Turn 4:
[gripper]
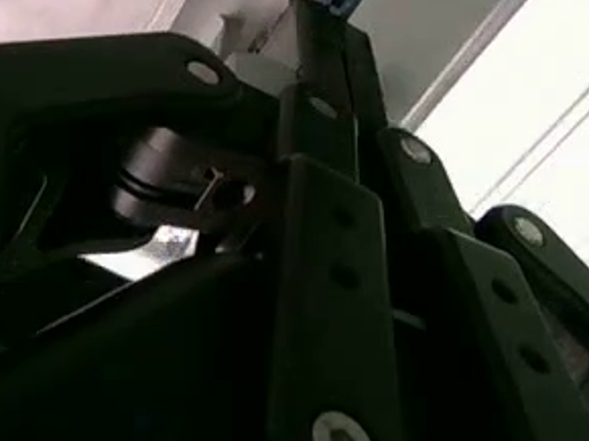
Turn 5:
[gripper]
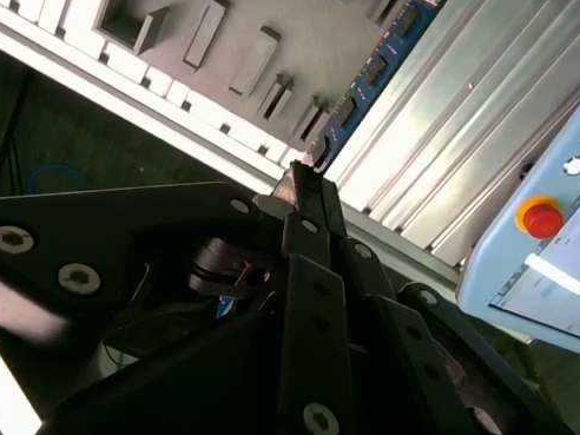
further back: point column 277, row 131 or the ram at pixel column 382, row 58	point column 277, row 131
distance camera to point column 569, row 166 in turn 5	0.389 m
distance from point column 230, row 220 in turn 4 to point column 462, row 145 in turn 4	0.151 m
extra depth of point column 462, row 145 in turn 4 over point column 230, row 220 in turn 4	0.137 m
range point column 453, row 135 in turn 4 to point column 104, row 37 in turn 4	0.154 m
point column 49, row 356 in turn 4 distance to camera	0.072 m
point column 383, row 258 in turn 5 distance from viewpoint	0.490 m
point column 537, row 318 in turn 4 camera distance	0.099 m
